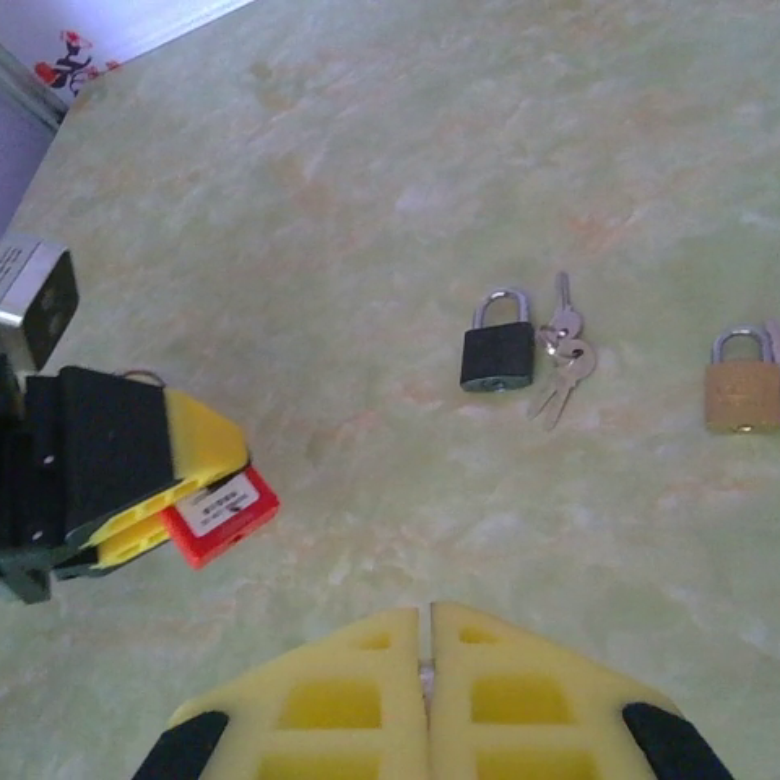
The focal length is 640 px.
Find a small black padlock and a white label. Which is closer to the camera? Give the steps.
Small black padlock: at (499, 350), depth ~ 28.0 cm
White label: at (215, 504), depth ~ 23.7 cm
Comparison: 23.7 < 28.0
Closer to the camera: white label
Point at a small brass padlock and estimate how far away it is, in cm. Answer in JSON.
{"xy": [741, 389], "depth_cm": 22.8}
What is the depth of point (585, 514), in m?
0.243
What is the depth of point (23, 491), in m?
0.200
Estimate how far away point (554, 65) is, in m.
0.365
